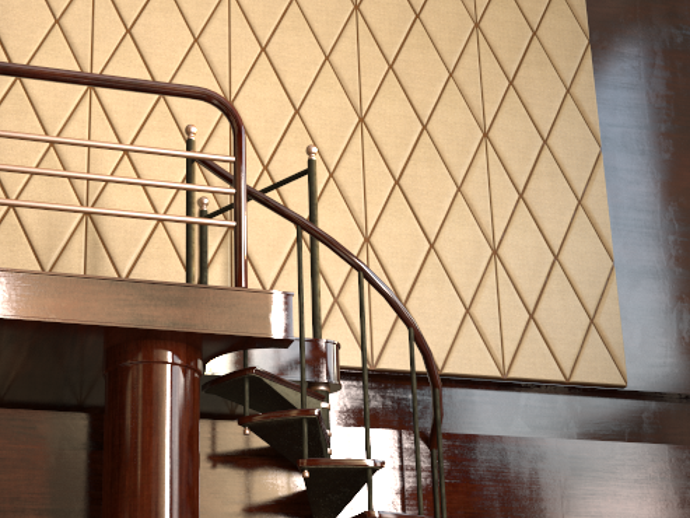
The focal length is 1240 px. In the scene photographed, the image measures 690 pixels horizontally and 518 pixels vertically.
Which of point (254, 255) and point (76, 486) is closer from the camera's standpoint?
point (76, 486)

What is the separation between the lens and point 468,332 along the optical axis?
5398mm

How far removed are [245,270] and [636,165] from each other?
8.85ft

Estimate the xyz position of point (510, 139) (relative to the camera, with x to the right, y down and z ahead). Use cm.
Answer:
(76, -55, 587)

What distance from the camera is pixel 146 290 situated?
3885 mm

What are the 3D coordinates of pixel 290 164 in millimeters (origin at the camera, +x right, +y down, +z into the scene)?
(-239, -407, 5445)

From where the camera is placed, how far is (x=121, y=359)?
12.9ft

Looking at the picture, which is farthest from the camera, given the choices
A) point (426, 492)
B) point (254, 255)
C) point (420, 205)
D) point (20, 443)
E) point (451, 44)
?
point (451, 44)

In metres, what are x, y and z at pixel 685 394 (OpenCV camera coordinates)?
(1.54, 0.62, 5.67)

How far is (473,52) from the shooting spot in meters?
5.99

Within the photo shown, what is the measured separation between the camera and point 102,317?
380 cm

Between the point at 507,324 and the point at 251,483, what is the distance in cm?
168

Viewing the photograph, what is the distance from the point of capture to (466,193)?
223 inches

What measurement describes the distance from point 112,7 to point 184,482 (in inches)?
98.2

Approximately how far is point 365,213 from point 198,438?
1817 mm

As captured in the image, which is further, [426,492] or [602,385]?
[602,385]

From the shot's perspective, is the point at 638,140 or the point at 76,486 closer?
the point at 76,486

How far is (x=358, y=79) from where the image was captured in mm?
5744

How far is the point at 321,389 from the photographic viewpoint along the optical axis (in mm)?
4443

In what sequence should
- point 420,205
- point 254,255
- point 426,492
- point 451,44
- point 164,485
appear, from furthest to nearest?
1. point 451,44
2. point 420,205
3. point 254,255
4. point 426,492
5. point 164,485

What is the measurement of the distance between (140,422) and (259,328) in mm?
482

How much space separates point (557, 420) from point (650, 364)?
53cm

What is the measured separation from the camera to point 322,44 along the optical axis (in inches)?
226
